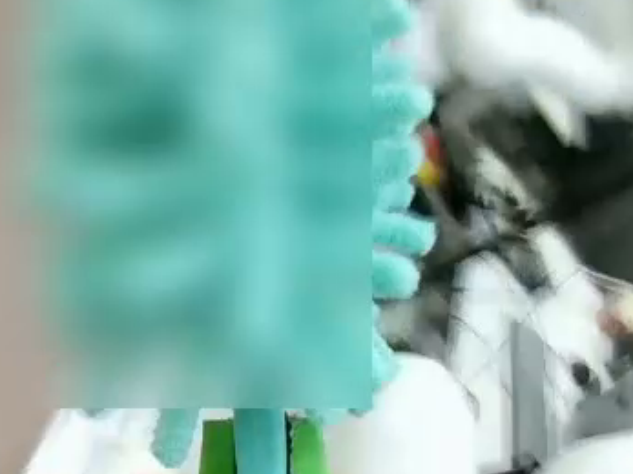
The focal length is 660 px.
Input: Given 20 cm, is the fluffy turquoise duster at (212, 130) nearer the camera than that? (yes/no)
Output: yes
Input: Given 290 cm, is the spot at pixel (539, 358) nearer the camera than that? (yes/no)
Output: yes
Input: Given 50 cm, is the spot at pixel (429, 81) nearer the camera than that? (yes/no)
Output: no
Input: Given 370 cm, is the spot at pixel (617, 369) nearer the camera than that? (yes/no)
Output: yes
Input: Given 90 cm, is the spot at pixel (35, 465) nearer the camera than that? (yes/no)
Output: yes
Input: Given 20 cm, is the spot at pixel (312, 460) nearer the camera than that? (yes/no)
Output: yes
